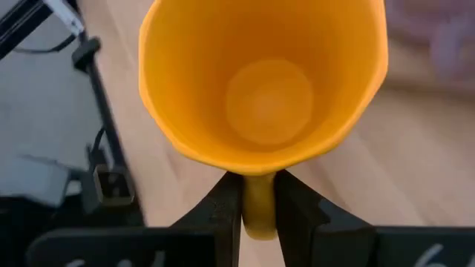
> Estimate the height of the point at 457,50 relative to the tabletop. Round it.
approx. 4 cm
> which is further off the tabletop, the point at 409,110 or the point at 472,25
the point at 472,25
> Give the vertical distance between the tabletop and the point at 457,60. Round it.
approx. 4 cm
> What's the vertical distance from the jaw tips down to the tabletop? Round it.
approx. 13 cm
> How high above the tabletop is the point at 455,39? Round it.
approx. 4 cm
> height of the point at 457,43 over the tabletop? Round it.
approx. 4 cm
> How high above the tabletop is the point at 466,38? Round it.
approx. 4 cm
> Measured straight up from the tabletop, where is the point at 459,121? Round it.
approx. 0 cm
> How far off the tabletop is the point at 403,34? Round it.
approx. 2 cm
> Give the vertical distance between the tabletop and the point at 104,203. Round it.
approx. 5 cm
